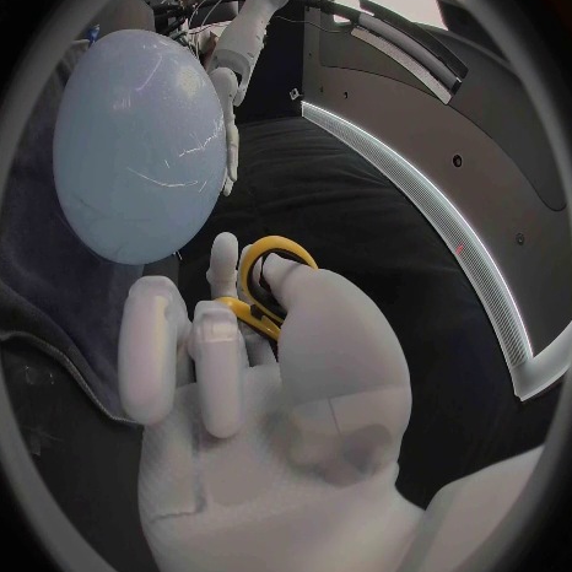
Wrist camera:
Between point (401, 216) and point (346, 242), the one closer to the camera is point (346, 242).
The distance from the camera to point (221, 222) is 0.880 m.
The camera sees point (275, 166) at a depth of 1.208 m.
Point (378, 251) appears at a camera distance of 0.887 m.
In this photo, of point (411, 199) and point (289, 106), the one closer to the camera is point (411, 199).
